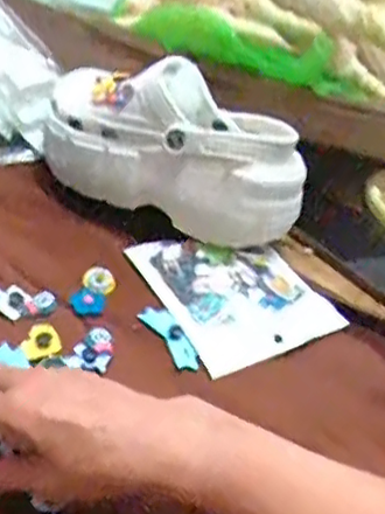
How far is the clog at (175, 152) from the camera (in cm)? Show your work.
Edge pixels: (51, 94), (302, 193)
Physical span ≈ 22.6 cm
Apparent span = √((302 - 51)² + (193 - 94)²) = 270 px
Focal length ≈ 720 px
Distance from the camera = focal length · physical span / apparent span = 720 · 22.6 / 270 = 60.3 cm
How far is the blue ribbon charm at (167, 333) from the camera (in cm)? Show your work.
Edge pixels: (146, 307), (196, 371)
Physical span ≈ 5.8 cm
Apparent span = √((196 - 146)² + (371 - 307)²) = 81 px
Distance from the camera = focal length · physical span / apparent span = 720 · 5.8 / 81 = 51.6 cm
